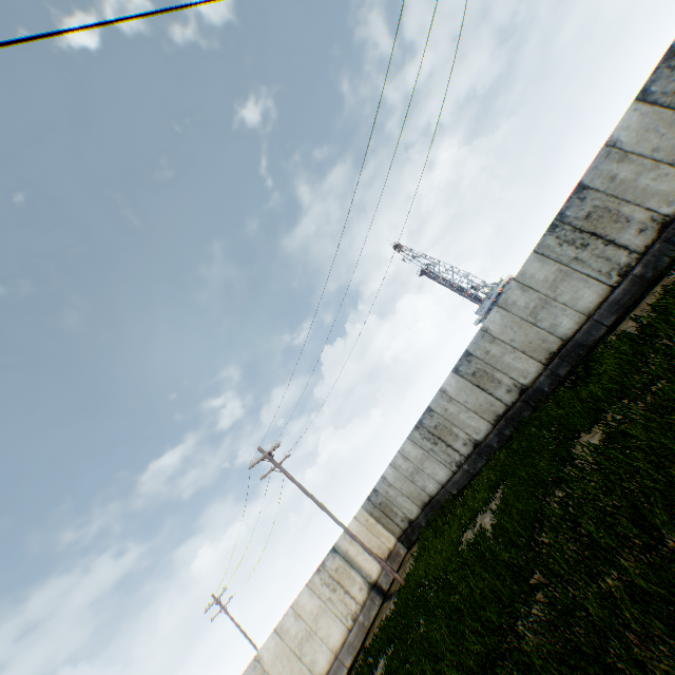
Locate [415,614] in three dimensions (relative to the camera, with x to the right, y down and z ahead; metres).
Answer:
(2.70, 9.64, 11.75)

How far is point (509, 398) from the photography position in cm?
1477

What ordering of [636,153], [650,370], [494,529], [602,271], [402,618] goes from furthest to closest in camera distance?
[402,618]
[602,271]
[636,153]
[494,529]
[650,370]

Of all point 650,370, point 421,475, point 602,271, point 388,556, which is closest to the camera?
point 650,370

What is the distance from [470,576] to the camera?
27.5 ft

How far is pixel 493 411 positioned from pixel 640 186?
9.74 metres

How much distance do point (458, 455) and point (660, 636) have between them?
14.0 metres

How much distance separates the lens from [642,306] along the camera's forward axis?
1095 centimetres

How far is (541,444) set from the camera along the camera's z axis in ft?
35.6

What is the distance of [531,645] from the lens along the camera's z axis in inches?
197

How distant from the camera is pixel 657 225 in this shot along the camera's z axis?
10.7 m

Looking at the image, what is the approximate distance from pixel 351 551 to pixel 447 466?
784 cm

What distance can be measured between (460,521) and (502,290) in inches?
2862

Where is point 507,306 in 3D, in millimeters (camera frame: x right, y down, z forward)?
(6928, -1265, 13727)

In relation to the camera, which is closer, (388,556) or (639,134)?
(639,134)

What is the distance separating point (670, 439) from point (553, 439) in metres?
5.87

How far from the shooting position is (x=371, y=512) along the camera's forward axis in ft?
71.1

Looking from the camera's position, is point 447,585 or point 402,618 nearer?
point 447,585

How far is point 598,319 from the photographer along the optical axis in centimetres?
1217

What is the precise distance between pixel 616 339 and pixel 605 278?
3.03 metres

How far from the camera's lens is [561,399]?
1109 cm

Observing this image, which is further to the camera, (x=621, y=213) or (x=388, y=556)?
(x=388, y=556)

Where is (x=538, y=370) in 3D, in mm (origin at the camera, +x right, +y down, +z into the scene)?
(8223, 1360, 13812)
